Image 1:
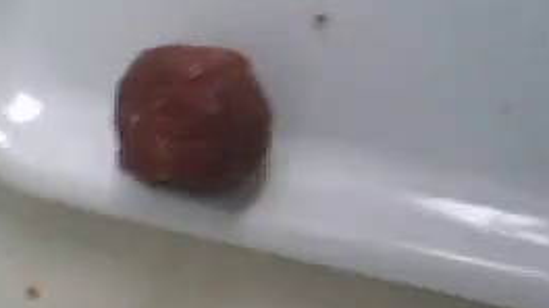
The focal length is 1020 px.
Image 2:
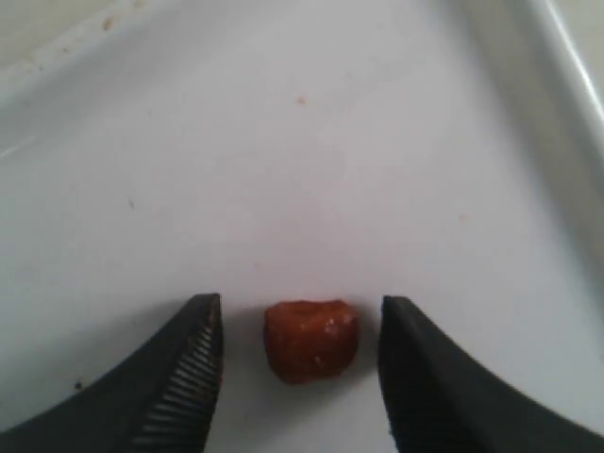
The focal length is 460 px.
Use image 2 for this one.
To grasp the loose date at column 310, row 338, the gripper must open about 0.9 inches.
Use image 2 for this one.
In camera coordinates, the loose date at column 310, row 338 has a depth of 4.4 inches.
